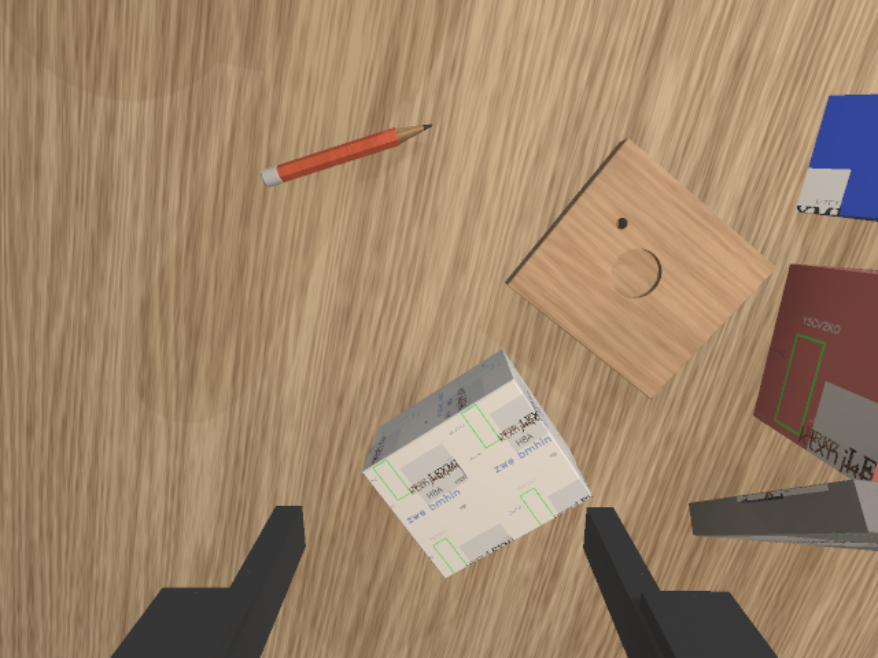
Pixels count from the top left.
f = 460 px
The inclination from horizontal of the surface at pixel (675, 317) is 0 deg.
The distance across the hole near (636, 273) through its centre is 2.7 cm.
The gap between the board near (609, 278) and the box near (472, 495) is 3.2 cm.
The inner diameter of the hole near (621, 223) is 0.6 cm.
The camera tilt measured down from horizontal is 77 deg.
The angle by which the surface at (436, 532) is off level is 0 deg.
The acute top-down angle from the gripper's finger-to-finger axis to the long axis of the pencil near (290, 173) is 16 deg.
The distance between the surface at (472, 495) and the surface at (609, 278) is 13.7 cm.
